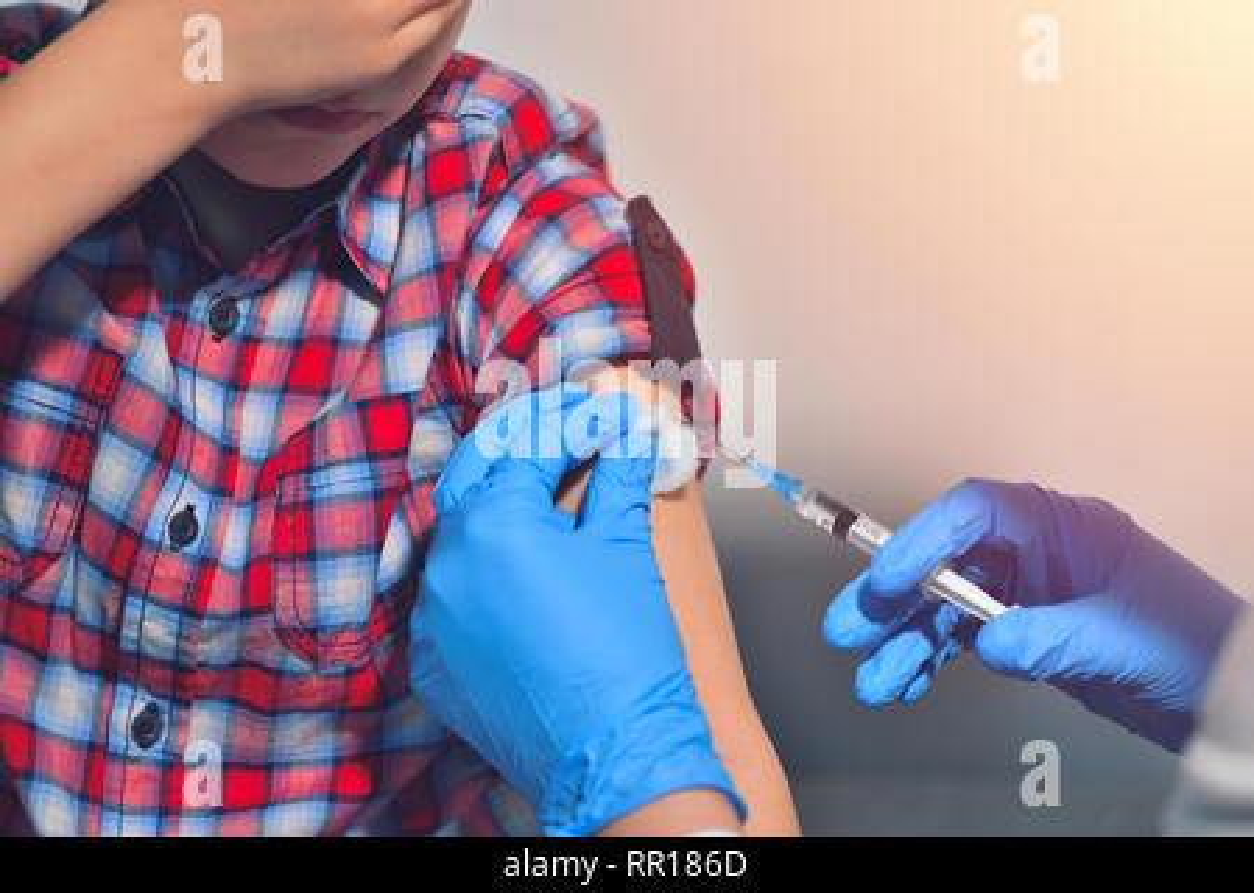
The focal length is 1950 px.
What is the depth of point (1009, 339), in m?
0.890
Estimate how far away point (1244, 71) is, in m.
0.850
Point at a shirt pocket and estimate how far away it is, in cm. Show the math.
Location: (333, 559)
Opposite edges: (322, 668), (347, 461)
Size in the image = sqrt((347 - 322)^2 + (668 - 461)^2) = 209 px
Actual size ≈ 8.5 cm
Depth = focal length * actual size / size in the image = 1950 * 8.5 / 209 = 79.3 cm
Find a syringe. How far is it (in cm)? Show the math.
Location: (867, 537)
Opposite edges: (719, 447), (1004, 612)
Size in the image = sqrt((1004 - 719)^2 + (612 - 447)^2) = 329 px
Actual size ≈ 13.5 cm
Depth = focal length * actual size / size in the image = 1950 * 13.5 / 329 = 80.0 cm
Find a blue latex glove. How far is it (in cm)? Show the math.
Location: (557, 620)
Opposite edges: (512, 403), (601, 821)
Size in the image = sqrt((601 - 512)^2 + (821 - 403)^2) = 427 px
Actual size ≈ 16.1 cm
Depth = focal length * actual size / size in the image = 1950 * 16.1 / 427 = 73.5 cm
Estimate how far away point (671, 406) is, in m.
0.783
